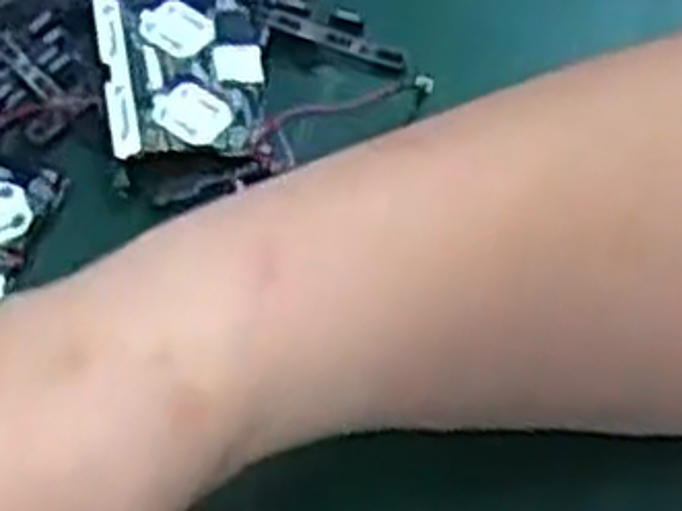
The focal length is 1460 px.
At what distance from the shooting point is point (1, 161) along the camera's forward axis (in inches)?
16.53

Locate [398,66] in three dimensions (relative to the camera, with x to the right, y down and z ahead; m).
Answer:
(0.018, -0.058, 0.454)

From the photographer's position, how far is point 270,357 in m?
0.282

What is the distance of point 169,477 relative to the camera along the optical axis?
28.1 centimetres

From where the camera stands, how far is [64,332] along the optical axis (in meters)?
0.281

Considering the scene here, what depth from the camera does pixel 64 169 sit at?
41.8 cm

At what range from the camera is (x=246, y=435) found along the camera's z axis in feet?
0.941

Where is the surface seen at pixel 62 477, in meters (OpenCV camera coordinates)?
(-0.051, 0.041, 0.267)

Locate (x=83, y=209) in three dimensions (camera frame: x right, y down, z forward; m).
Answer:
(-0.074, -0.013, 0.412)

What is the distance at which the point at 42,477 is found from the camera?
265mm

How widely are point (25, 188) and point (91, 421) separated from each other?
16.0 cm

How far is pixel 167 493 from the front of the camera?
0.927 feet

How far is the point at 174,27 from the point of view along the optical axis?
0.448 meters

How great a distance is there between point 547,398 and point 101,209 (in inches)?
5.94

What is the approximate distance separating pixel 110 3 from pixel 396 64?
9.1 centimetres
